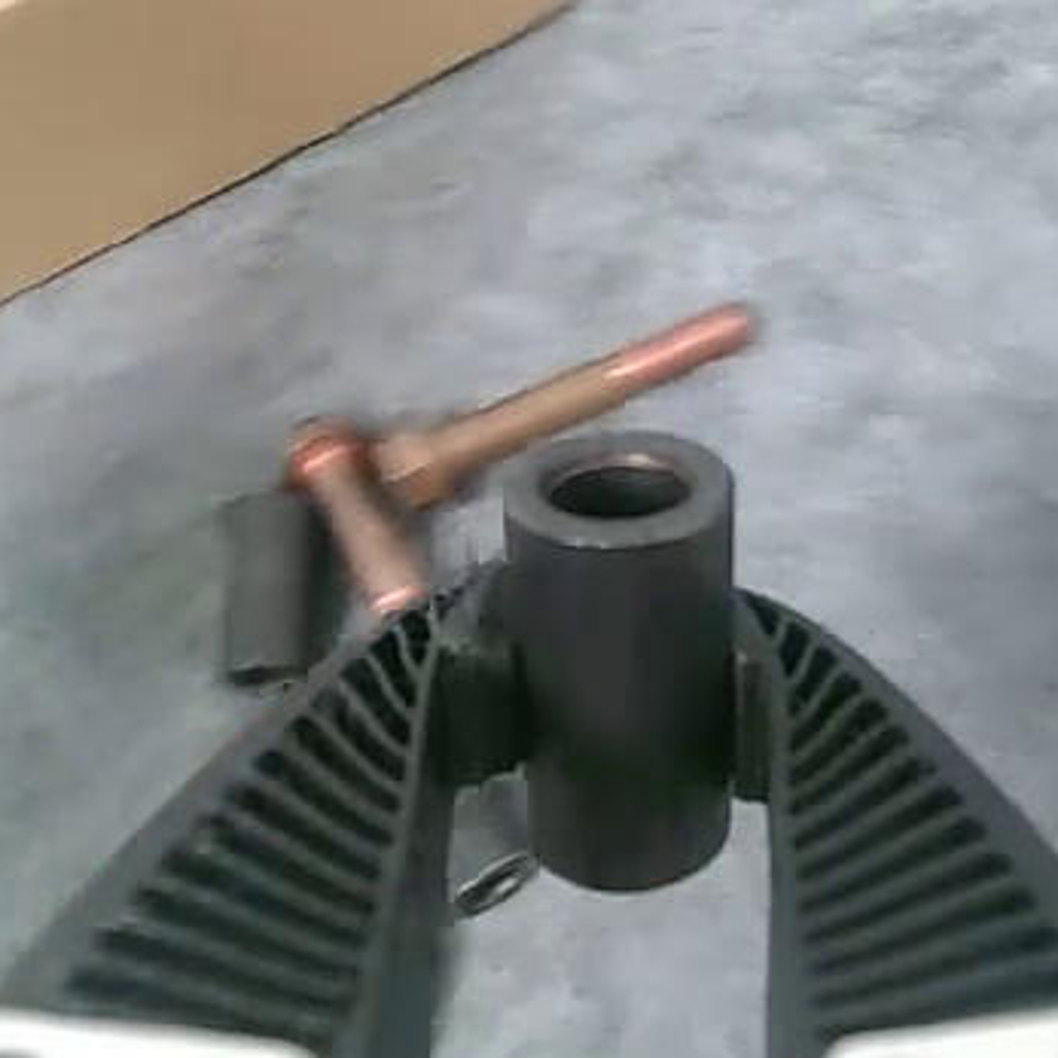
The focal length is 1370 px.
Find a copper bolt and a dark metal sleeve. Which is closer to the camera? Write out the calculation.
Copper bolt: pixel (419, 464), depth ~ 25.4 cm
Dark metal sleeve: pixel (617, 586), depth ~ 11.1 cm
Compare the depths: 11.1 < 25.4
Answer: dark metal sleeve
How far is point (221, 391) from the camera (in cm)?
28.9
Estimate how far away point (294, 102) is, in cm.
29.7
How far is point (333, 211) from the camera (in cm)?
30.6
